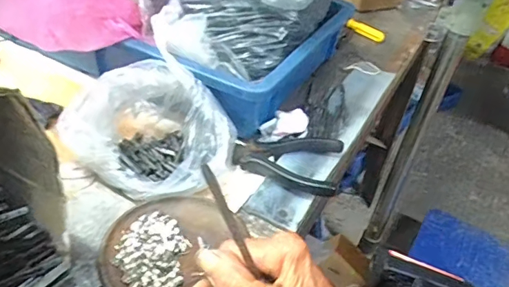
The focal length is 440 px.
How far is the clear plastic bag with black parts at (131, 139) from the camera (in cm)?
40.9
